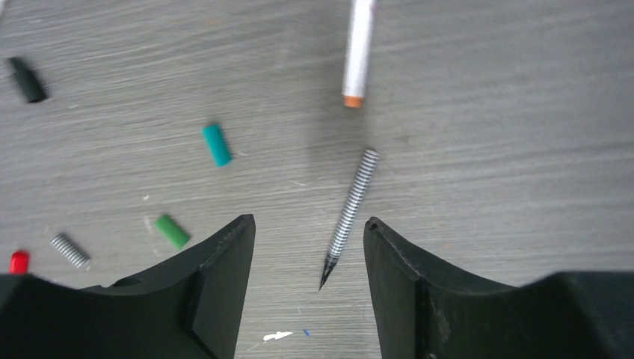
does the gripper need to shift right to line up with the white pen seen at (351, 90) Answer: Yes.
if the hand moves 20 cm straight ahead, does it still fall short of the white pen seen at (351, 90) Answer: No.
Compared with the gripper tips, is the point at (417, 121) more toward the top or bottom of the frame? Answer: Top.
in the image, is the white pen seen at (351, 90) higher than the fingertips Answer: Yes.
